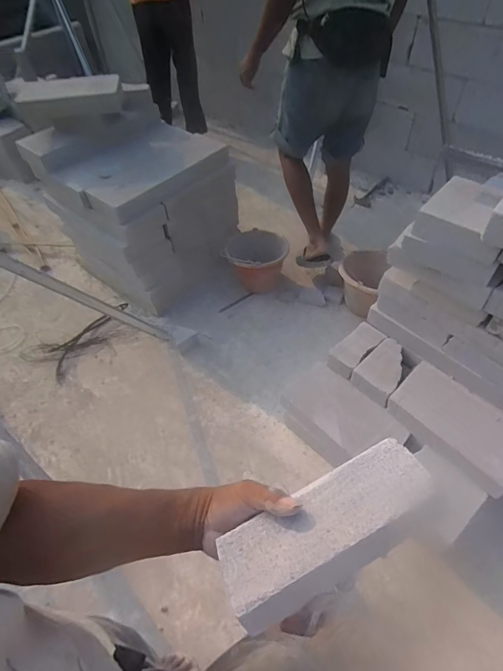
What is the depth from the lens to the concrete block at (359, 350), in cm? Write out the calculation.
Edge pixels: (373, 327), (334, 371)
Physical size across the view ≈ 20.2 cm
Size in pixels = √((373 − 334)² + (371 − 327)²) = 59 px
Focal length ≈ 400 px
Distance = focal length × physical size ÷ size in pixels = 400 × 20.2 ÷ 59 = 136.9 cm
